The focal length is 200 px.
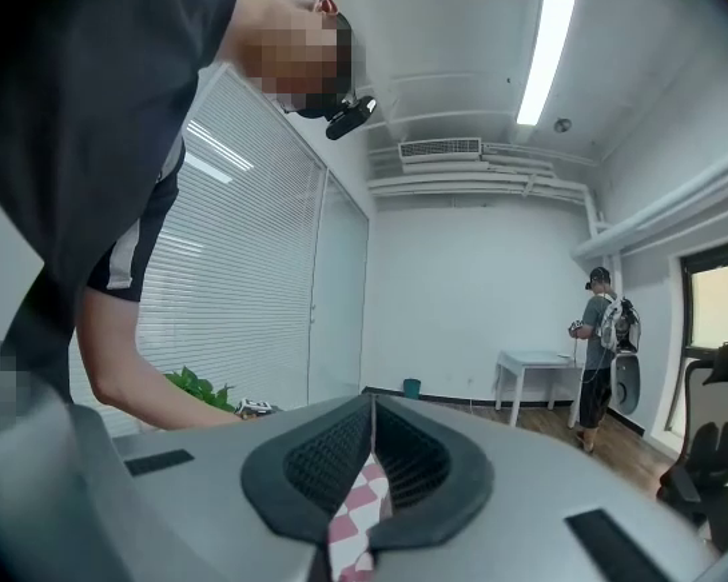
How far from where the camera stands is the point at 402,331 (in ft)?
8.169

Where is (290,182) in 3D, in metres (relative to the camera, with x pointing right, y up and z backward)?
(-0.491, 0.719, -1.219)

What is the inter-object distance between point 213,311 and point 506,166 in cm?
293.1

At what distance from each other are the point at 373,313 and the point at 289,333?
1.498m

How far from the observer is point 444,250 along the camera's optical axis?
2.437 meters

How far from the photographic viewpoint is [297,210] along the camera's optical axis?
4.284ft

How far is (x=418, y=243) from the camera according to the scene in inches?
100.40

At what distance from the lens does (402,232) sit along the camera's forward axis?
8.648ft

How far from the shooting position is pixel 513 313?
2.065m

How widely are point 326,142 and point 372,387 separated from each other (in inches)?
110.74

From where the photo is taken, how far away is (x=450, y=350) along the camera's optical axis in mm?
2278

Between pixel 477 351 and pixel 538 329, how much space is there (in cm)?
84.0

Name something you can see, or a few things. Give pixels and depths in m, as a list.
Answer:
- white table [533, 363]: 1.461 m

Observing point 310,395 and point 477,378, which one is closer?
point 310,395

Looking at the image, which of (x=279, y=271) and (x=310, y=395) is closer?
(x=279, y=271)

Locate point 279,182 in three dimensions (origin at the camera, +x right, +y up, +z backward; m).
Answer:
(-0.527, 0.675, -1.133)

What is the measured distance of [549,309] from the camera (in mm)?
1907

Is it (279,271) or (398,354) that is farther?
(398,354)
